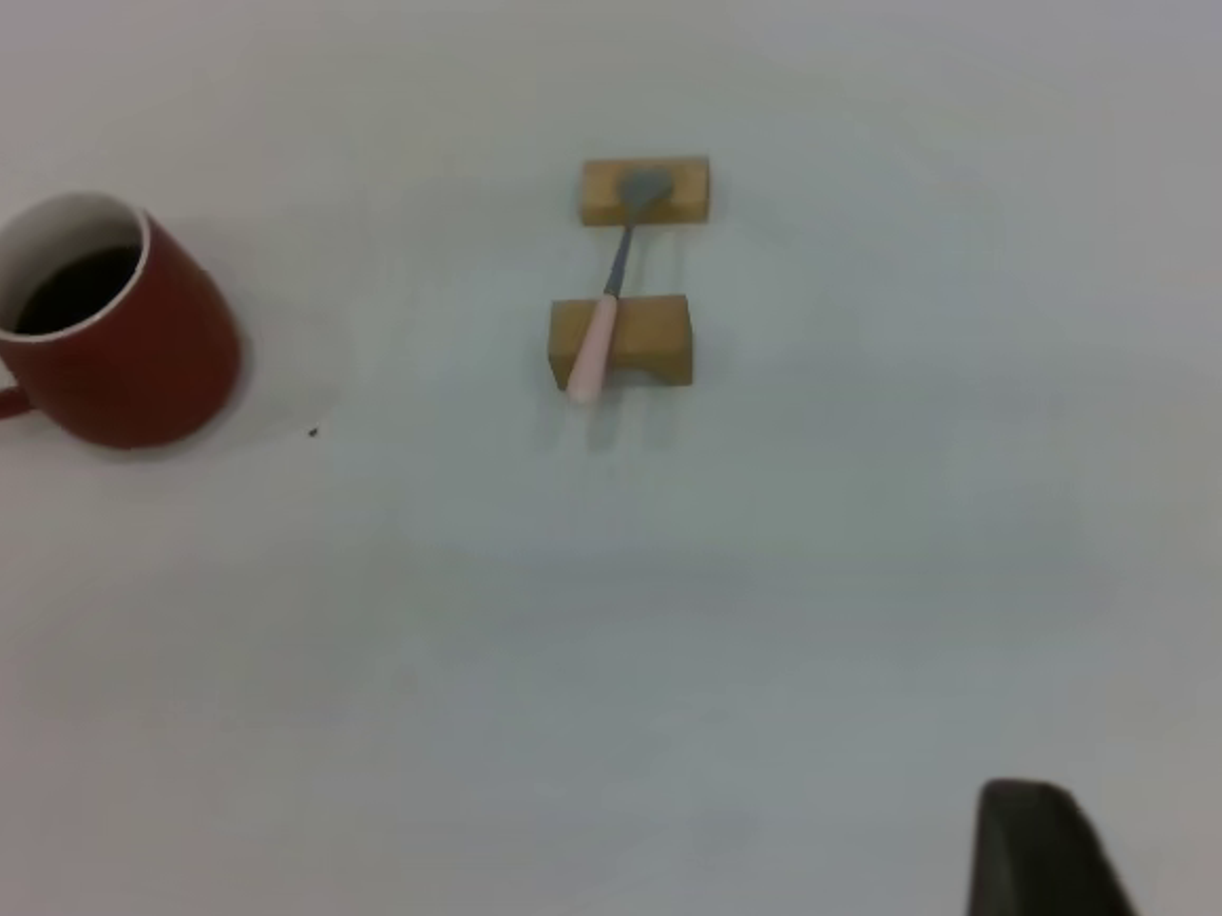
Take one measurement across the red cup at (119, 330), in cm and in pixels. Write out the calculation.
Physical size ~ 10.6 cm
Edge pixels: (119, 201), (119, 446)
Size in pixels = 446 - 201 = 245 px
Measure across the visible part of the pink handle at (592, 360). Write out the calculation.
Physical size ~ 4.9 cm
Edge pixels: (579, 401), (613, 299)
Size in pixels = sqrt((613 - 579)**2 + (401 - 299)**2) = 108 px
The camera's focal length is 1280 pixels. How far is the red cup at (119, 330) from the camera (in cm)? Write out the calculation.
Depth = focal length * physical size / size in pixels = 1280 * 10.6 / 245 = 55.4 cm
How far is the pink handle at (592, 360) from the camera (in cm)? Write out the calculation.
Depth = focal length * physical size / size in pixels = 1280 * 4.9 / 108 = 58.1 cm
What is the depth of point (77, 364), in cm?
52.9
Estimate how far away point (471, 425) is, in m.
0.578
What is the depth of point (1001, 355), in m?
0.572
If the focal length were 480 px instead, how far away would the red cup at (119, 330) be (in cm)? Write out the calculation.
Depth = focal length * physical size / size in pixels = 480 * 10.6 / 245 = 20.8 cm
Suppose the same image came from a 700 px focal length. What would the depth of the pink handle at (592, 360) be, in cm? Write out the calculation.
Depth = focal length * physical size / size in pixels = 700 * 4.9 / 108 = 31.8 cm
